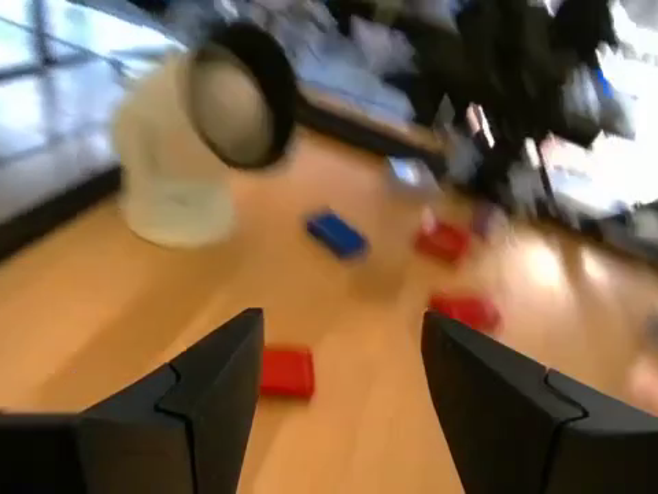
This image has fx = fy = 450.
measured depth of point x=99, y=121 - 2.31 m
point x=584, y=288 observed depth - 0.52 m
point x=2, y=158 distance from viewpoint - 1.82 m
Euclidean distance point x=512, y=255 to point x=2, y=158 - 2.11 m
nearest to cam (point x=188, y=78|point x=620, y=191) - Point x=188, y=78
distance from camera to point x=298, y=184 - 0.53 m
